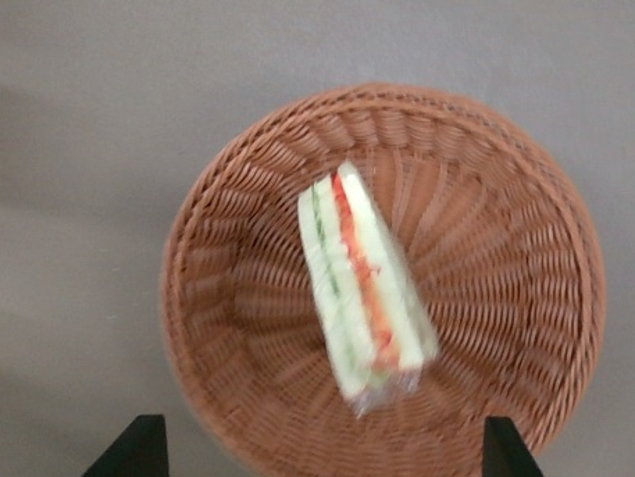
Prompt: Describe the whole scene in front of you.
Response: A round, reddish-brown woven basket sits on a plain grey surface. Inside it is a sandwich in clear wrapping, with pale bread and red and green layers of filling. Two dark gripper fingers show at the bottom edge of the view.

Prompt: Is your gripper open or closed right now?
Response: My gripper is open, with its two fingers wide apart.

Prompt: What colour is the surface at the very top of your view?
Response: The surface is grey.

Prompt: Which is further off, the sandwich at (361,294) or the point at (60,374)?
Response: point at (60,374)

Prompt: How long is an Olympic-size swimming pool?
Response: 50 metres

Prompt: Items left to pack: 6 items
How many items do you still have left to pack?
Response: There are 6 items left to pack.

